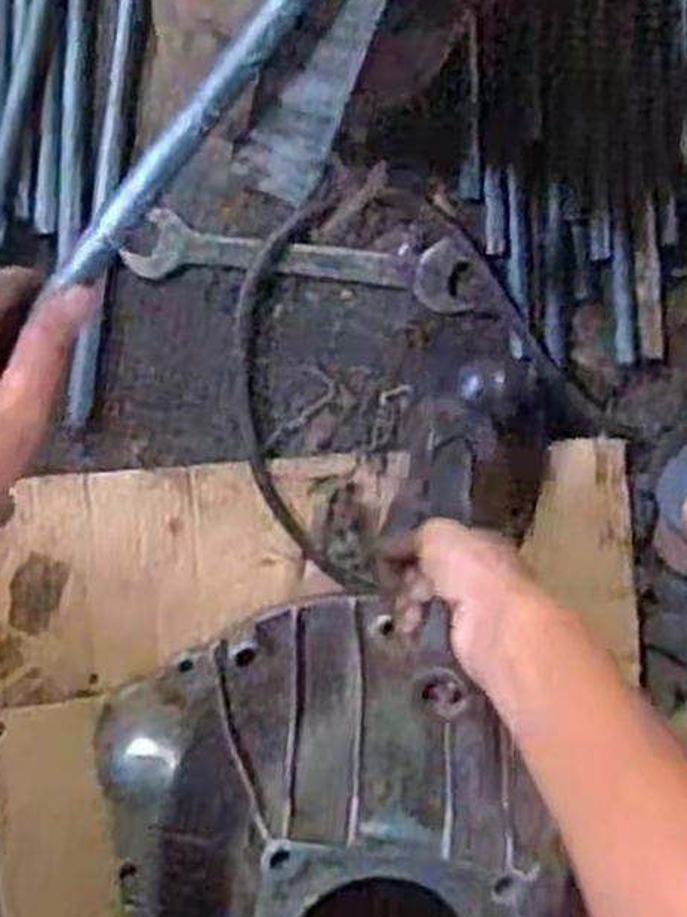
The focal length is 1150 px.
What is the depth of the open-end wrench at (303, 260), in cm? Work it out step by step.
Edge pixels: (122, 249), (476, 284)
Physical size across the line of sight ≈ 24.0 cm
Size in the image = √((476 − 122)² + (284 − 249)²) = 356 px
Distance from the camera = focal length × physical size / size in the image = 1150 × 24.0 / 356 = 77.5 cm
